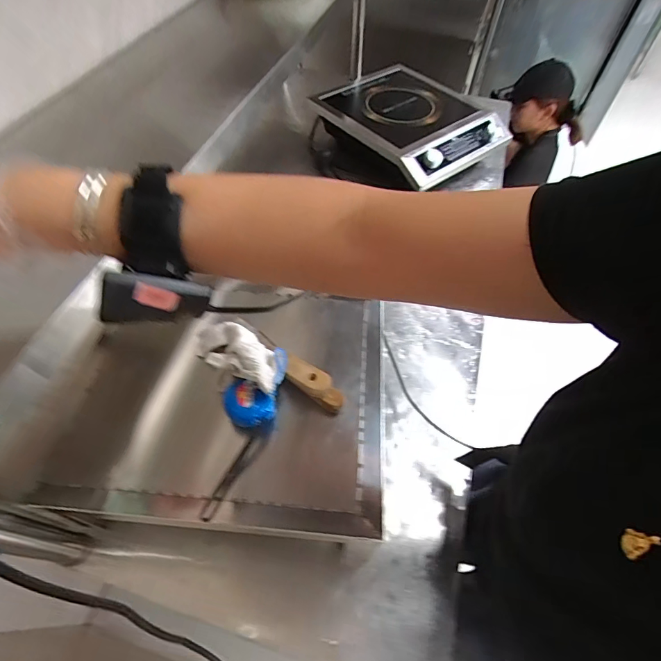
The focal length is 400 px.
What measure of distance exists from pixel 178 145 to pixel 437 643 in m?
1.562

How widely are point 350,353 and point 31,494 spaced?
1.307 feet

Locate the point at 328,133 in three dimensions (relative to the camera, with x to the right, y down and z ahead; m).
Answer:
(-0.006, -0.523, 1.051)

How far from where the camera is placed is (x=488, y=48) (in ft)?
6.656

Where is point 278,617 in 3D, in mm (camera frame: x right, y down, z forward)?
(-64, 353, 486)

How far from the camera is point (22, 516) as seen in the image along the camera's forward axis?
0.425 metres

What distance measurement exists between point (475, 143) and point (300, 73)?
0.709 meters

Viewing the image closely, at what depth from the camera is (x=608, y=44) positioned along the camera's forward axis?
169.5 cm

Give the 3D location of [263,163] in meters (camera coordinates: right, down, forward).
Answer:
(-0.206, -0.513, 1.216)

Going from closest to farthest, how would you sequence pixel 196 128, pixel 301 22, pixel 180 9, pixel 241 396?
pixel 241 396 < pixel 180 9 < pixel 301 22 < pixel 196 128

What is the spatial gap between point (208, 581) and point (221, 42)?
1218 mm

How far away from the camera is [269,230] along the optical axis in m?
0.262

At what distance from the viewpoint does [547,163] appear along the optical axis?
4.969ft

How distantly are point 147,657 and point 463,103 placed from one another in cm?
157.7

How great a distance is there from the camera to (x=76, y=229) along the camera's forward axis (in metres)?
0.240

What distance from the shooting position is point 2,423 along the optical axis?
609 mm

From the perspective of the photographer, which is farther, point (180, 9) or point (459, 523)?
point (180, 9)

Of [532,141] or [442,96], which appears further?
[532,141]

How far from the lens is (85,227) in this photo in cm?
24.0

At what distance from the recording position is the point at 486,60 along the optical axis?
7.007 feet

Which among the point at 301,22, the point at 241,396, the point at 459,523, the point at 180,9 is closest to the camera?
the point at 241,396

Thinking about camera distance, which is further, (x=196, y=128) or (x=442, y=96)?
(x=196, y=128)

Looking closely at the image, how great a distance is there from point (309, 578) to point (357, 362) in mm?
284
